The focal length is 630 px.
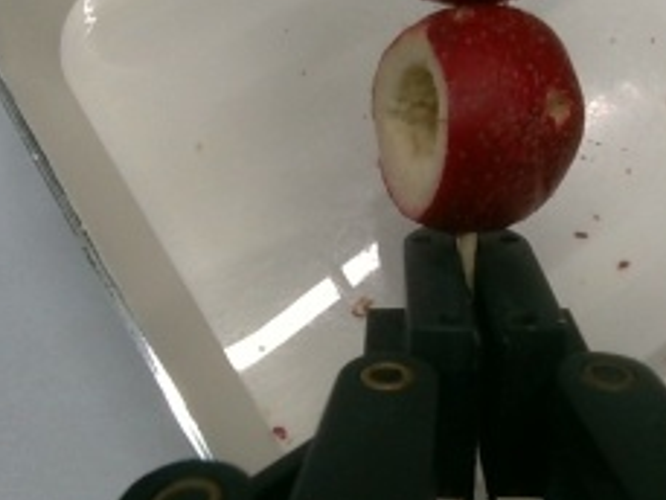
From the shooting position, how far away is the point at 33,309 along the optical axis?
0.125 m

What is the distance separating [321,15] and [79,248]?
0.225 feet

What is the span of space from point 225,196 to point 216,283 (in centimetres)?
1.7

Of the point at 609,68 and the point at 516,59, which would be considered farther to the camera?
the point at 609,68

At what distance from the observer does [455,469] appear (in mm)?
78

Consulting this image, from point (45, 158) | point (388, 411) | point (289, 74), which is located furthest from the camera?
point (289, 74)

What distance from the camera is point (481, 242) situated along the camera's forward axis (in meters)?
0.094

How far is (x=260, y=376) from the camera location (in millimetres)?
117

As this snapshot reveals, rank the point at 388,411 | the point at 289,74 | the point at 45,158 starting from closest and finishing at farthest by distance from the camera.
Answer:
the point at 388,411 < the point at 45,158 < the point at 289,74

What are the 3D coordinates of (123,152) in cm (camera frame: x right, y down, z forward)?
(-4.1, -2.0, 13.0)

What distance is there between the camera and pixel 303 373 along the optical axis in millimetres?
116

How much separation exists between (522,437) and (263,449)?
51 millimetres

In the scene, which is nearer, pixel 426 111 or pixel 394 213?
pixel 426 111

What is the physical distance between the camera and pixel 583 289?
0.384 feet

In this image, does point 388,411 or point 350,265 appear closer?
point 388,411

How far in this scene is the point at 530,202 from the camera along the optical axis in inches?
3.17

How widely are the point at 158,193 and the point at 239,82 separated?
2.8 cm

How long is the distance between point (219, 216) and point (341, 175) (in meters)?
0.025

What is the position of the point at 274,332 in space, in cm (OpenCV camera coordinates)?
(-1.0, 1.5, 11.9)

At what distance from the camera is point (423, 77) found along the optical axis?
0.082 meters

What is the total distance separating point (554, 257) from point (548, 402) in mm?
53

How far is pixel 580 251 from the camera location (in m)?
0.119

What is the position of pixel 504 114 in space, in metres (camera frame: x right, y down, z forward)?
(0.020, -0.016, 0.073)
